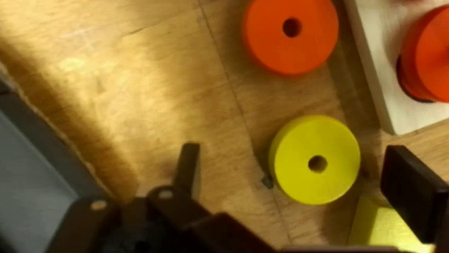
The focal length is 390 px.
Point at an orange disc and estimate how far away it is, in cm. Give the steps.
Pixel: (289, 24)
Opposite edges: (243, 37), (338, 22)
Span in the image = √((338 - 243)² + (37 - 22)²) = 96 px
Physical span ≈ 3.7 cm
Distance = focal length · physical span / span in the image = 390 · 3.7 / 96 = 15.0 cm
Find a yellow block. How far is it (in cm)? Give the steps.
Pixel: (315, 153)
Opposite edges: (269, 159), (359, 159)
Span in the image = 359 - 269 = 90 px
Physical span ≈ 3.6 cm
Distance = focal length · physical span / span in the image = 390 · 3.6 / 90 = 15.6 cm
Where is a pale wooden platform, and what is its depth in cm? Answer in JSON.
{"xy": [102, 0], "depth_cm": 15.1}
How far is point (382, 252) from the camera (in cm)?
9.5
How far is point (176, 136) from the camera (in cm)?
16.0
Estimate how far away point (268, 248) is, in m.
0.088
